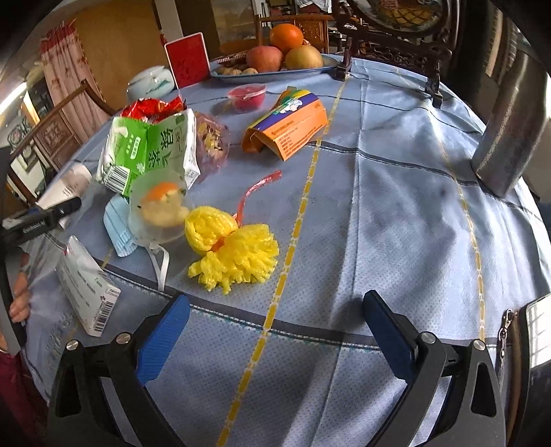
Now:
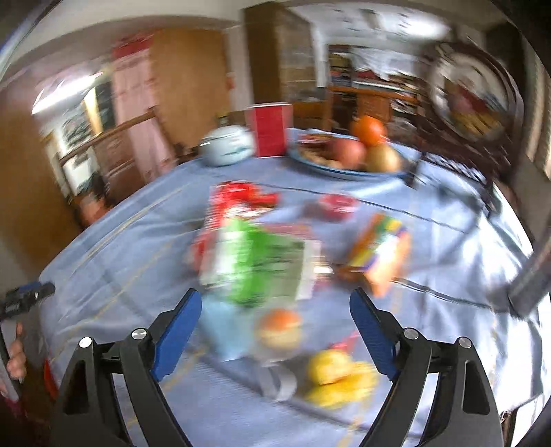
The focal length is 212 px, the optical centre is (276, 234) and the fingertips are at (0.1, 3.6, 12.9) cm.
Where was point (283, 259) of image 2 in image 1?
[171, 140]
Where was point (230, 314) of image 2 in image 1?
[126, 206]
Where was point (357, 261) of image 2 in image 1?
[251, 125]
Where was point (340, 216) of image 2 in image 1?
[250, 105]
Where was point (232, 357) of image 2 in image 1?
[128, 251]
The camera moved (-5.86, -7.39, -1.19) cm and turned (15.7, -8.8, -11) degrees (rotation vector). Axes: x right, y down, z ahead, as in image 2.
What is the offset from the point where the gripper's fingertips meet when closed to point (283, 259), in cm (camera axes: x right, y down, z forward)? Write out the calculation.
Match in image 1: (171, 140)
Lens distortion: too large to triangulate
Depth ≈ 19.2 cm
Right of the camera = (x - centre x) * depth / focal length = (283 - 276) * 19.2 / 212 = 0.6 cm
Down from the camera = (y - centre y) * depth / focal length = (259 - 234) * 19.2 / 212 = 2.3 cm
Offset = (right, down, depth) - fingertips = (0.6, 2.3, 19.2) - (0.1, 3.6, 12.9) = (0.5, -1.3, 6.3) cm
Between the fingers? no
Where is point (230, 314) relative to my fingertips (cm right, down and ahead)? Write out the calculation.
Match in image 1: (126, 206)
Lens distortion: too large to triangulate
Depth ≈ 17.6 cm
Right of the camera ≈ -4.1 cm
Down from the camera ≈ 7.2 cm
Offset = (right, down, depth) - fingertips = (-4.1, 7.2, 17.6) - (0.1, 3.6, 12.9) = (-4.2, 3.6, 4.7) cm
Between the fingers? no
